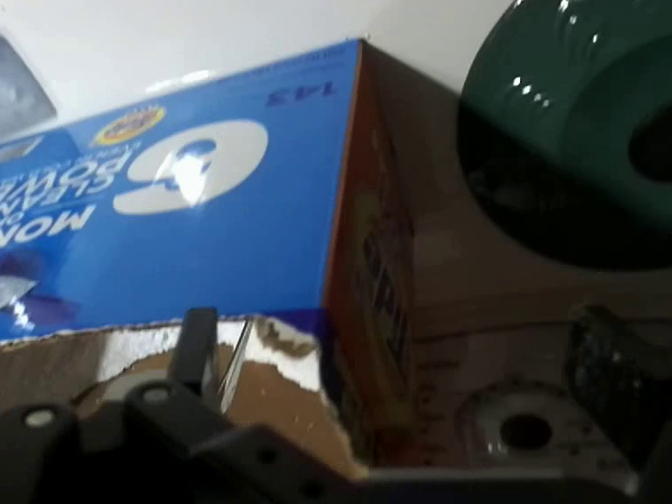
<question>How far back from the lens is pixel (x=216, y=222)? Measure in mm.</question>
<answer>263 mm</answer>
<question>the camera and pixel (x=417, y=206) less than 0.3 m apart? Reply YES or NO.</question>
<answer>NO</answer>
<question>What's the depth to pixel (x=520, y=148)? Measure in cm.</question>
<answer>42.9 cm</answer>
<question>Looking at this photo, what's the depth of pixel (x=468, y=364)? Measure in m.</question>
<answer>0.519 m</answer>
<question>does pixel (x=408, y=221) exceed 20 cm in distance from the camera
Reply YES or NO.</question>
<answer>YES</answer>
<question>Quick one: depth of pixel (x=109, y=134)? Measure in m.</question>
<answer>0.393 m</answer>
